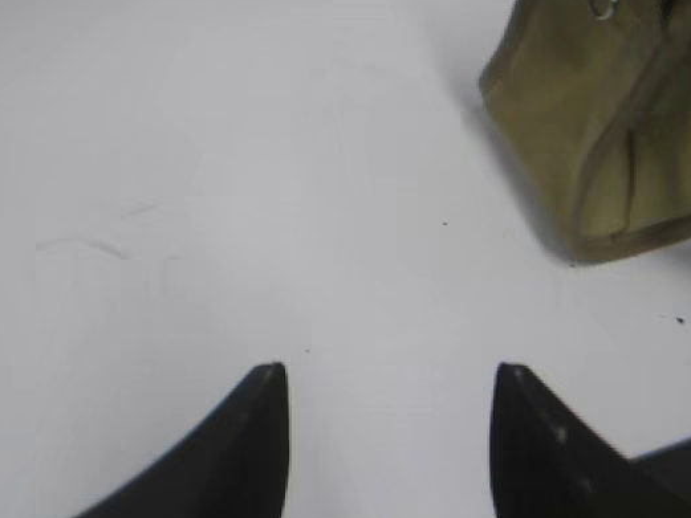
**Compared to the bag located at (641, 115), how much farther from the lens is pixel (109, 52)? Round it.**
Roughly 0.20 m

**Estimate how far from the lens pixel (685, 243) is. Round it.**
Roughly 0.42 m

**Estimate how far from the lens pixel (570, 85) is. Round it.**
Roughly 0.38 m

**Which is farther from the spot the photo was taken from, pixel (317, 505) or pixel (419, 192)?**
Pixel (419, 192)

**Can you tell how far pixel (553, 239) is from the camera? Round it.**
Roughly 0.42 m

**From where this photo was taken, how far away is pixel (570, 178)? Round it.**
Roughly 0.38 m

